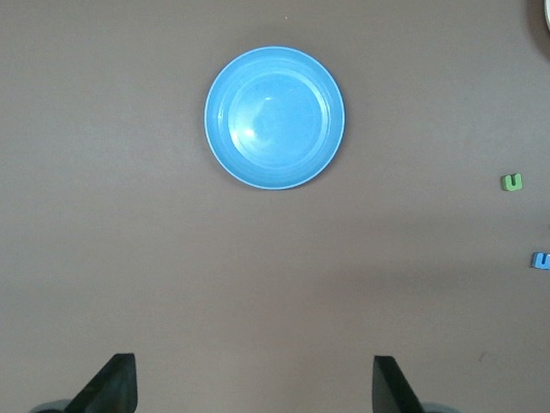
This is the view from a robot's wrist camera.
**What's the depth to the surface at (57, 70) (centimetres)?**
Around 60.4 centimetres.

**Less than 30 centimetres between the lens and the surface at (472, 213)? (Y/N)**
N.

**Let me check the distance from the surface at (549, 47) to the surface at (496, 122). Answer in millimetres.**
Around 128 millimetres.

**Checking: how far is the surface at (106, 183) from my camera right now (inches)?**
Around 24.2 inches.

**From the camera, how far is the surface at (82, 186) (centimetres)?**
Around 61.6 centimetres.

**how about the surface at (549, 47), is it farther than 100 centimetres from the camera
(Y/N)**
N.

